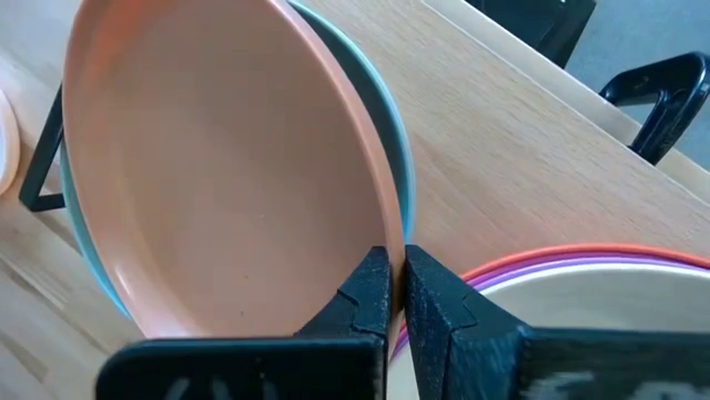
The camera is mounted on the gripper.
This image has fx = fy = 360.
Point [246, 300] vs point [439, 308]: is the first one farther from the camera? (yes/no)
yes
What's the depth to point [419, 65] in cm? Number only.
16.6
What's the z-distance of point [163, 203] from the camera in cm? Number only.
16.2
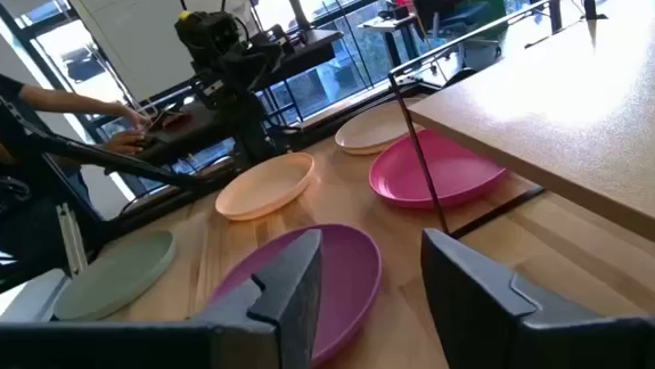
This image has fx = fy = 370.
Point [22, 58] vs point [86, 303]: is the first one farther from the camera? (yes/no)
yes
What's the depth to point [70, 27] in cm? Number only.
283.0
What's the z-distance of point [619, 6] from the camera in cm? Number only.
300.6
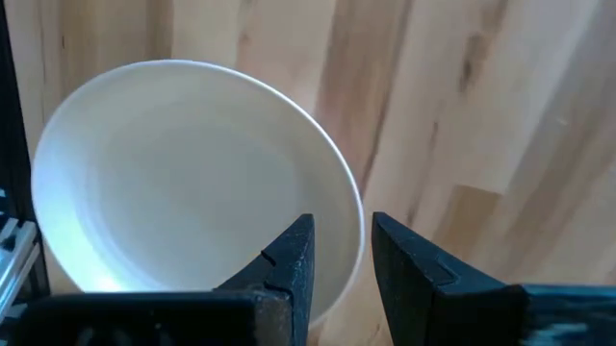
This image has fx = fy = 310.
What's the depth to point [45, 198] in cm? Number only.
18.9
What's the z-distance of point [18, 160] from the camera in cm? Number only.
21.5
